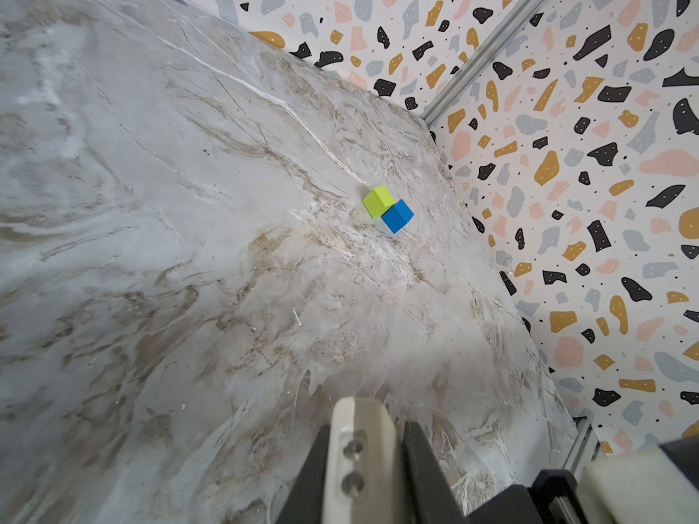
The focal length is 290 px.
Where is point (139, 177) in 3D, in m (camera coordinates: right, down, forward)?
(-0.174, -0.066, 0.260)

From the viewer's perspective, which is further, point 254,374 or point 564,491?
point 254,374

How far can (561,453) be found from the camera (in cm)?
44.0

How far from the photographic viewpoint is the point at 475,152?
69.5 cm

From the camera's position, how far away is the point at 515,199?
636mm

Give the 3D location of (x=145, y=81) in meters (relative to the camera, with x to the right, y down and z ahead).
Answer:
(-0.197, -0.164, 0.308)

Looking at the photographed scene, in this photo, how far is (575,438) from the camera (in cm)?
48.8

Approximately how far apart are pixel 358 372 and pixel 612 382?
550 millimetres

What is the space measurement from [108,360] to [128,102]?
21.9cm

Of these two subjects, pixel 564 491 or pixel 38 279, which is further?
pixel 38 279

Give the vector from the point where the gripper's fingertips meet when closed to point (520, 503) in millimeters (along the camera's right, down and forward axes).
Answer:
(74, 49, 34)

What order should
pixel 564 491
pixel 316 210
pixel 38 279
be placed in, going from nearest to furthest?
pixel 564 491, pixel 38 279, pixel 316 210

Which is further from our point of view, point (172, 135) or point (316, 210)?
point (316, 210)

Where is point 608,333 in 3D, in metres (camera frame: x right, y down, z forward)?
(0.492, 0.127, 0.523)

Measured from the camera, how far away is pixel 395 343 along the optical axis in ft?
1.120

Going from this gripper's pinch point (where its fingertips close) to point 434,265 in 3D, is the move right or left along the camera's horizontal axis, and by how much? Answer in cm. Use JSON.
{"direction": "right", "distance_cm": 13.3}

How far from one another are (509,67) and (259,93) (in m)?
0.550

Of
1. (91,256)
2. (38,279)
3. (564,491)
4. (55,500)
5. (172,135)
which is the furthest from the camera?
(172,135)

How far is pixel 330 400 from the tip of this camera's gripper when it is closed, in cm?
18.5

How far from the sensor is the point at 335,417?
0.254ft

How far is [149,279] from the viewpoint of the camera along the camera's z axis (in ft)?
0.751

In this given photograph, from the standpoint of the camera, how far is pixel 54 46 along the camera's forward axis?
0.892 ft

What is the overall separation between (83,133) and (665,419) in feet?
2.845

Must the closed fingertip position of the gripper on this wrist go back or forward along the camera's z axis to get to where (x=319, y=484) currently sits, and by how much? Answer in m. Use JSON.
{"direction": "back", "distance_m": 0.029}

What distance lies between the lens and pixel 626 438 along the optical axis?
19.93 inches

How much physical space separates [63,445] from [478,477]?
14.65 inches

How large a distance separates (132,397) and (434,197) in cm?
52.7
